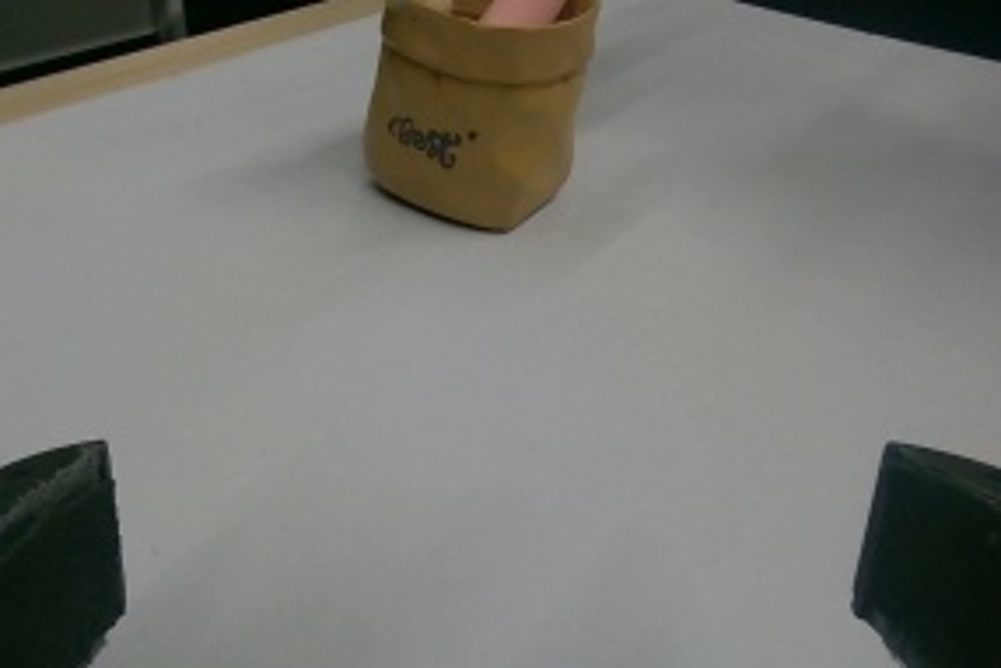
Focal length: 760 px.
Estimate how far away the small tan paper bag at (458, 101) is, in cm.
28.8
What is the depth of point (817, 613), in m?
0.181
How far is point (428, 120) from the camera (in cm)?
27.8
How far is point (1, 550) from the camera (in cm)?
6.9
